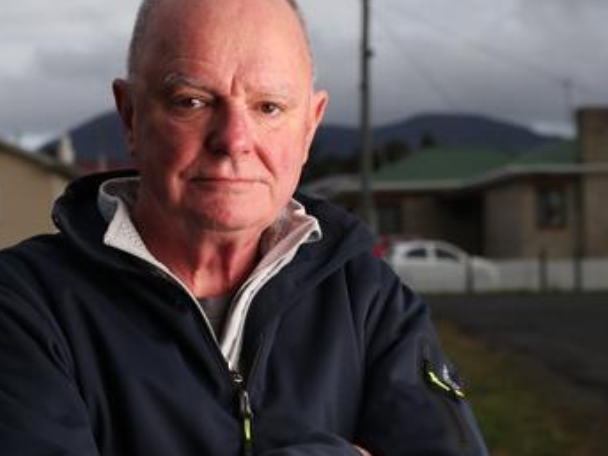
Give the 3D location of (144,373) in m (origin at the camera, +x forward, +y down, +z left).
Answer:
(1.94, 0.27, 0.29)

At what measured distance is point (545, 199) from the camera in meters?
39.5

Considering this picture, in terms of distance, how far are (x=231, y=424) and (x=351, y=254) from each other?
0.45 meters

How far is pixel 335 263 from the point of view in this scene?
7.00 ft

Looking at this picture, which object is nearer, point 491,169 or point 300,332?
point 300,332

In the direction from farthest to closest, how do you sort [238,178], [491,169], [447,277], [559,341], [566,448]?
[491,169] > [447,277] > [559,341] > [566,448] > [238,178]

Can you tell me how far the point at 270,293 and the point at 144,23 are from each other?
1.88 feet

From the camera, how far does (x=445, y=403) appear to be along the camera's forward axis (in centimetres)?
217

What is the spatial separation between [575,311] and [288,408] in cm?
2197

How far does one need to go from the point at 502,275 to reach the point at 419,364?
30443 mm

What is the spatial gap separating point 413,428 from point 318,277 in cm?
35

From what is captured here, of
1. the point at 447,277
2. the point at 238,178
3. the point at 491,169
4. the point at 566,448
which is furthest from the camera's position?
the point at 491,169

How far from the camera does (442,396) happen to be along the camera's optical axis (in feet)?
7.15

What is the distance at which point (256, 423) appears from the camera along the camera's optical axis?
6.50 feet

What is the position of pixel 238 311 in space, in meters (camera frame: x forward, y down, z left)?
(2.06, 0.16, 0.13)

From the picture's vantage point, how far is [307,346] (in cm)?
208

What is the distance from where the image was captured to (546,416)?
10.3m

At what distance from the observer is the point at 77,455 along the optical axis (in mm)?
1852

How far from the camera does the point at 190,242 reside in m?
2.07

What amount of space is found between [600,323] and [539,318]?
176 cm

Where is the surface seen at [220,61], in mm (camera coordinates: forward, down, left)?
(1944, -305, 152)

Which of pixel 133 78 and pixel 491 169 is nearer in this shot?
pixel 133 78
